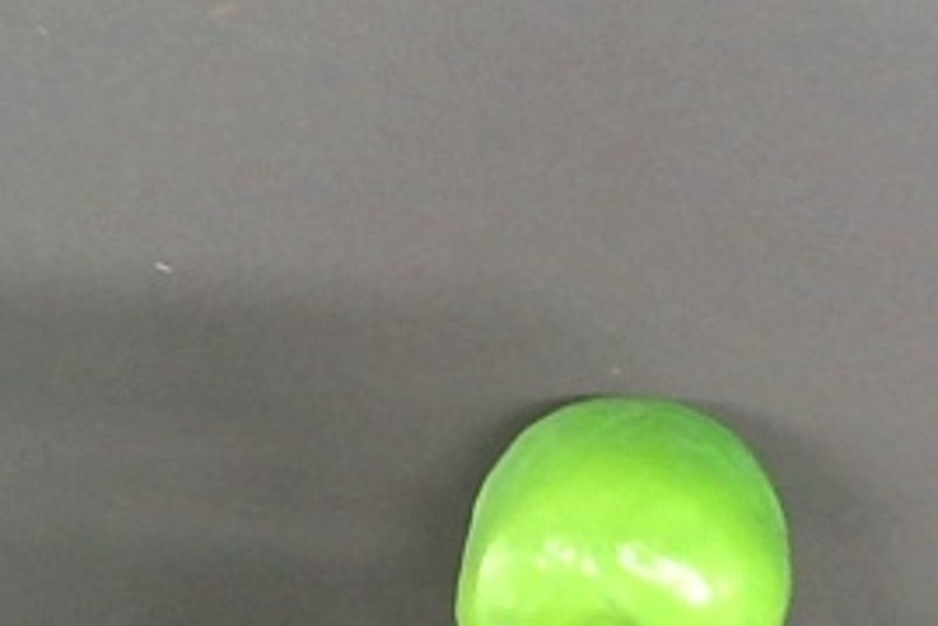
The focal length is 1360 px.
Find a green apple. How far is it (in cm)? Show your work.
Location: (624, 592)
Opposite edges: (467, 539), (786, 618)
Apparent size = sqrt((786 - 467)^2 + (618 - 539)^2) = 329 px
True size ≈ 7.1 cm
Depth = focal length * true size / apparent size = 1360 * 7.1 / 329 = 29.3 cm
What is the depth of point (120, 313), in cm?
34.1
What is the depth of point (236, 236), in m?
0.334
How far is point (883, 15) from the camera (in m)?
0.315
